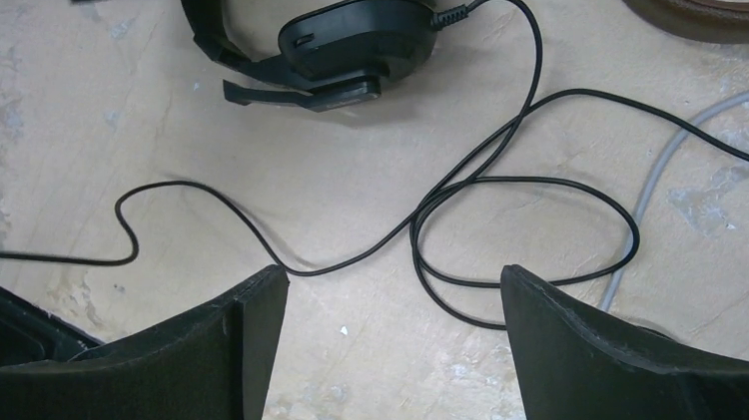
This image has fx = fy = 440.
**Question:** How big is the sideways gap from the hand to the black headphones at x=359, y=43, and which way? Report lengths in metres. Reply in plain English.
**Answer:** The lateral shift required before the jaws line up with the black headphones at x=359, y=43 is 0.018 m to the left.

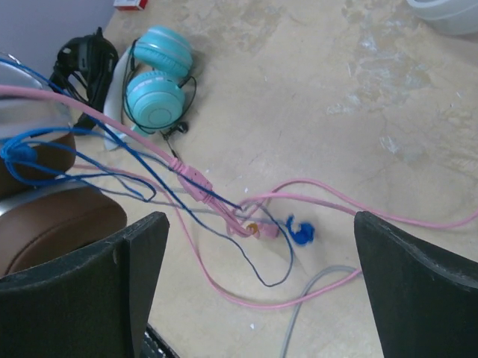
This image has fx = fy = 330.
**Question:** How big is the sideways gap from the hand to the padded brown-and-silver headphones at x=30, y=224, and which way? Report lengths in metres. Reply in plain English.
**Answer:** The lateral shift required before the jaws line up with the padded brown-and-silver headphones at x=30, y=224 is 0.109 m to the left.

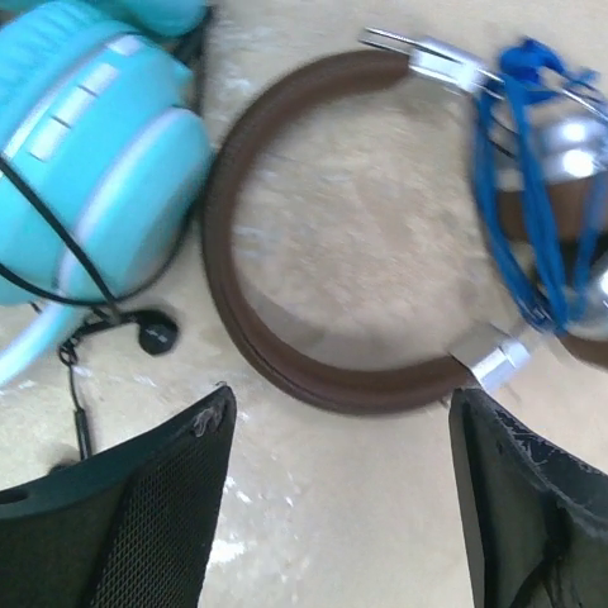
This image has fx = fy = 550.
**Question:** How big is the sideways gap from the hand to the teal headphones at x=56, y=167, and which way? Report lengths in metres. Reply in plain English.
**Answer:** The lateral shift required before the jaws line up with the teal headphones at x=56, y=167 is 0.072 m to the left.

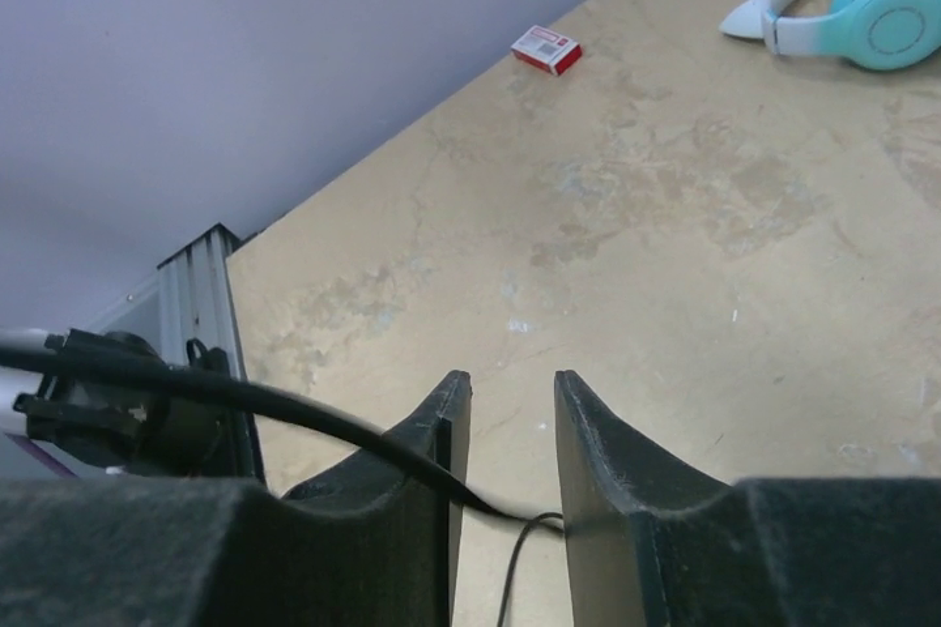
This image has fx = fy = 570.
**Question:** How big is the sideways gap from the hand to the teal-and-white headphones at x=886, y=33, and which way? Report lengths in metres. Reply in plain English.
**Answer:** The lateral shift required before the jaws line up with the teal-and-white headphones at x=886, y=33 is 0.263 m to the right.

